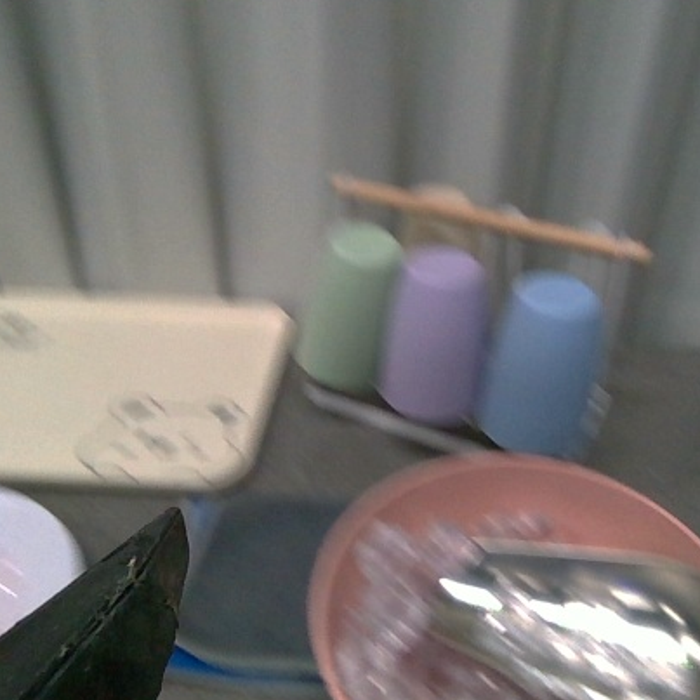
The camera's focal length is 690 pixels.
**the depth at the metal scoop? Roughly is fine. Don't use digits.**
Twelve inches

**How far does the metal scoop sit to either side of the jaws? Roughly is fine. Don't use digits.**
Right: four inches

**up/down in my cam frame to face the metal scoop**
Down

